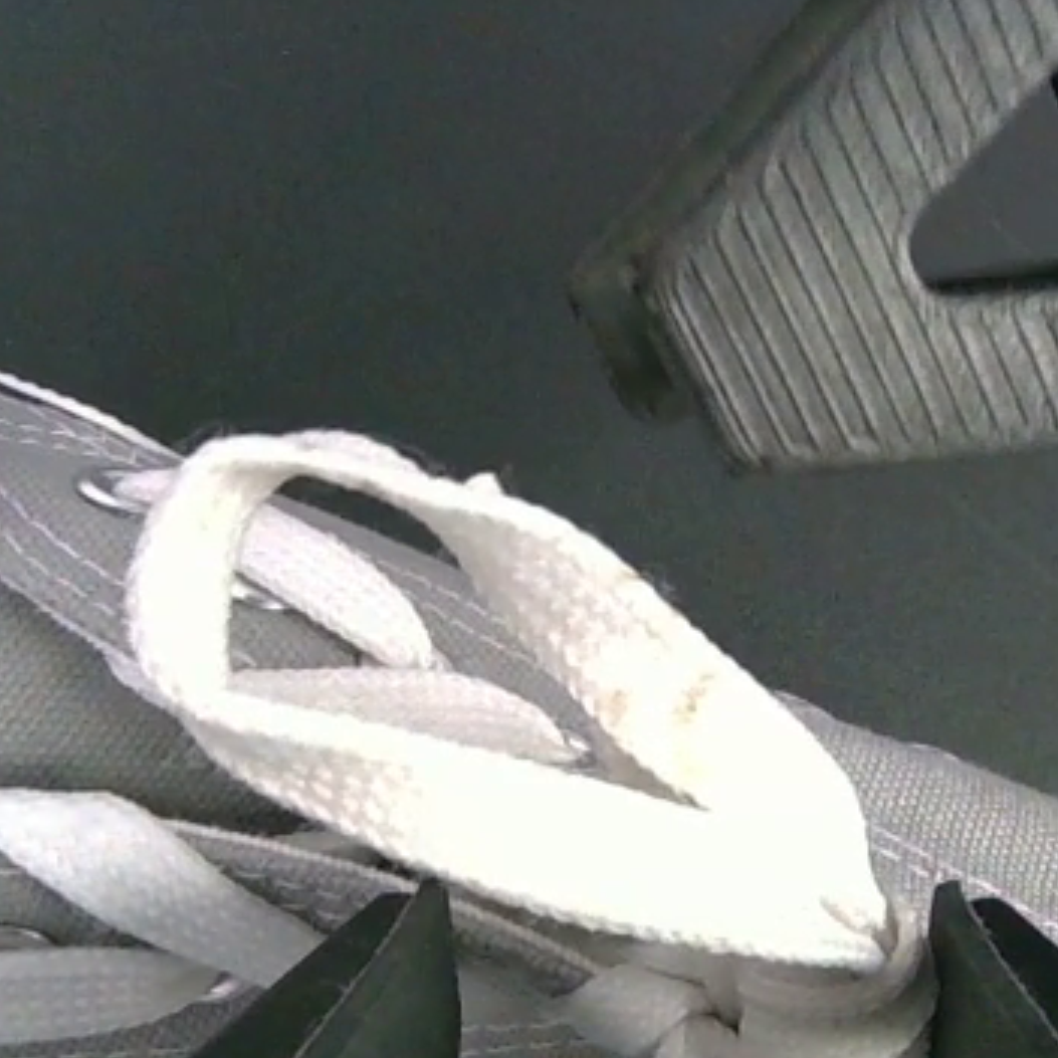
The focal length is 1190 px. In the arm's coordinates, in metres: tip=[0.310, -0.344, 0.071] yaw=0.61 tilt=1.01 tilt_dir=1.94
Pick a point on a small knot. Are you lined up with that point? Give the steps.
Small knot: at (739, 1041)
Spot straight below the gripper: (687, 958)
Offset right in the image ≈ 0.001 m
Offset up in the image ≈ -0.007 m
Image right, in the arm's axes = (cos(yaw), sin(yaw)) = (cos(0.61), sin(0.61)) = (0.820, 0.573)
Image up, in the arm's axes = (-sin(yaw), cos(yaw)) = (-0.573, 0.820)
Move = offset right · image right + offset up · image up = 0.001 · (0.820, 0.573) + (-0.007) · (-0.573, 0.820) = (0.005, -0.005) m
Target = tip + move = (0.310, -0.344) + (0.005, -0.005) = (0.315, -0.349) m
Distance to move = √(0.005² + (-0.005)²) = 0.007 m
Lined up (within 0.02 m)? 0.007 < 0.02, so yes
